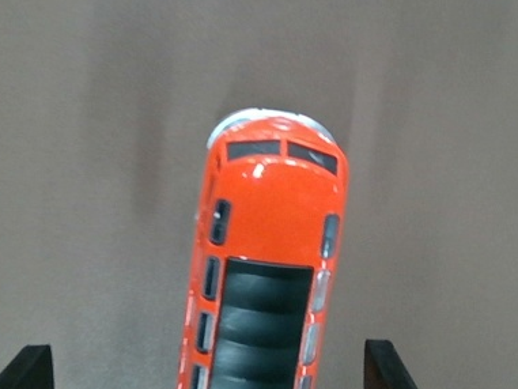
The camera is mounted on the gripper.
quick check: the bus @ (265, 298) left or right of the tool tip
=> Right
